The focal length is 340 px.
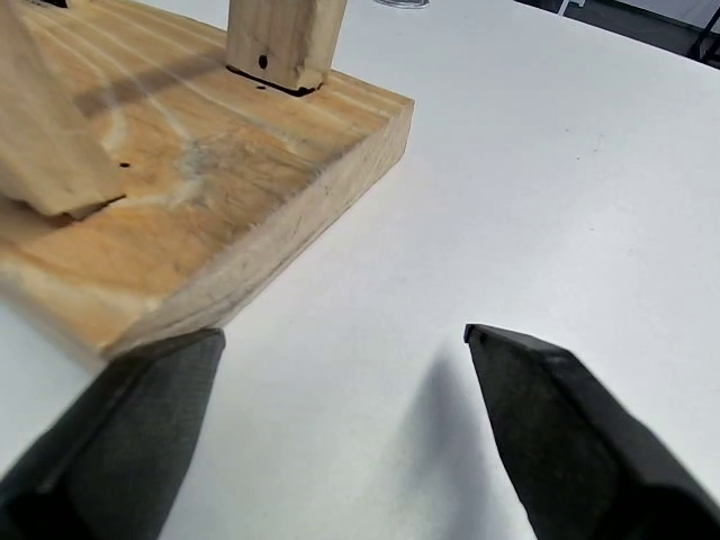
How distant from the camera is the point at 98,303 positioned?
0.274 ft

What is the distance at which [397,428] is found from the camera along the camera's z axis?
0.100m

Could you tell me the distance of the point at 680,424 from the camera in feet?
0.358

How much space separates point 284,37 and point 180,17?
13.1 cm

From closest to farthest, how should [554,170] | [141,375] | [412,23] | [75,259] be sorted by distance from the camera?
[141,375] < [75,259] < [554,170] < [412,23]

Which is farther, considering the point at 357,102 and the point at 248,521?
the point at 357,102

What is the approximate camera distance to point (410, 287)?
132 millimetres

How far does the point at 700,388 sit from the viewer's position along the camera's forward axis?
117 mm

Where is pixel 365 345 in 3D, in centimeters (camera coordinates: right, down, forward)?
(0.3, 1.7, 11.4)

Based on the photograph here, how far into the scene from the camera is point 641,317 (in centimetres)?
13.4

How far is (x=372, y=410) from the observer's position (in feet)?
0.335

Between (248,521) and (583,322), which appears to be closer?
(248,521)

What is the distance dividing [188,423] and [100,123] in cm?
12.6

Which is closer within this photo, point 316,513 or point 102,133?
point 316,513

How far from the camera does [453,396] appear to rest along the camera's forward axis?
0.350ft

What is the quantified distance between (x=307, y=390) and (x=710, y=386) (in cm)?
14.1

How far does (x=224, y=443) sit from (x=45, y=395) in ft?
0.177

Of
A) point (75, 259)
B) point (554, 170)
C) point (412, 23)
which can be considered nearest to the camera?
point (75, 259)

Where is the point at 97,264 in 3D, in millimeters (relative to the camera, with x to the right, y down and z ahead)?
(-68, -8, 90)

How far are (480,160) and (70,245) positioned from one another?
0.188m

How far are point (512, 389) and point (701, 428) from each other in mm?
86

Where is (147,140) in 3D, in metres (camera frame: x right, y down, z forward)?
(-0.078, -0.057, 0.127)

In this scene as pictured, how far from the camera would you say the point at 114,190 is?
10.3 cm
